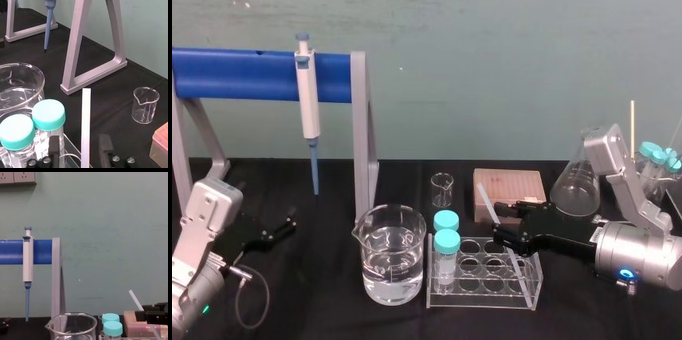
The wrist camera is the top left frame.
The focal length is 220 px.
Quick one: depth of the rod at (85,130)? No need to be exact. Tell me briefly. 177 mm.
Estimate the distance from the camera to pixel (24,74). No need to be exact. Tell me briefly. 297 mm.
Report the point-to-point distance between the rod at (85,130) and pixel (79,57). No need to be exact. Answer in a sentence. That's roughly 365 mm.
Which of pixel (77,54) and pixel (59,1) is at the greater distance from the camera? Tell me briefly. Pixel (59,1), I'd say.
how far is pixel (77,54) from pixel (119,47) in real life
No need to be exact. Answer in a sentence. I'd say 116 mm.
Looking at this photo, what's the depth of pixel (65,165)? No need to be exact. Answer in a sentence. It's roughly 292 mm from the lens.
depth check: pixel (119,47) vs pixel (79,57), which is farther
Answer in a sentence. Pixel (79,57) is farther.
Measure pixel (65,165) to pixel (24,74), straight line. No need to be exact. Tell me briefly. Roughly 134 mm.
